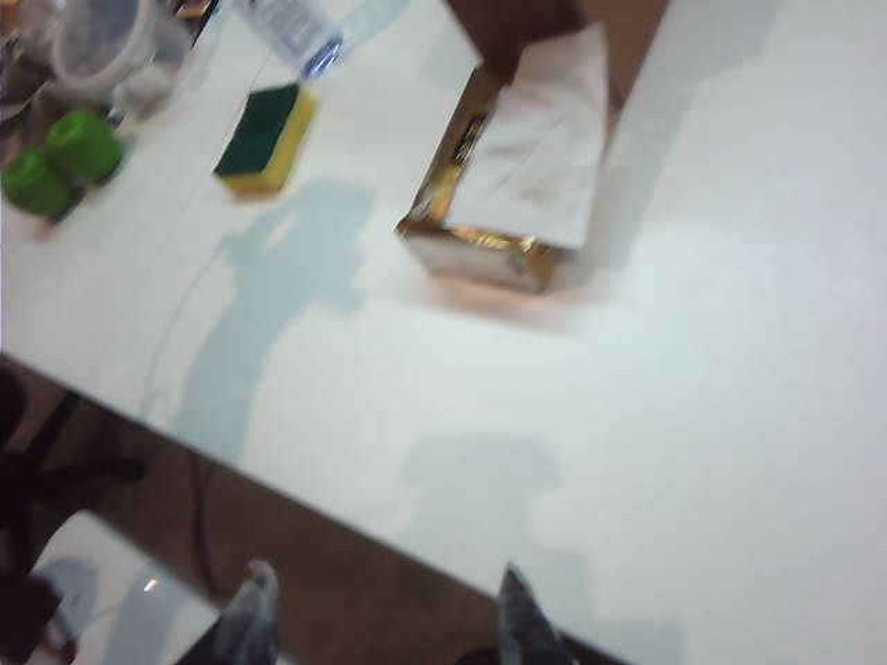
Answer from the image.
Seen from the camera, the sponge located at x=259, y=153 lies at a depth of 59.9 centimetres.
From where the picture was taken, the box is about 37.9 centimetres away.
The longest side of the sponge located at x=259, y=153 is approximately 11.7 centimetres.
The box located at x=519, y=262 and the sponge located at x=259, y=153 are 33.7 centimetres apart.
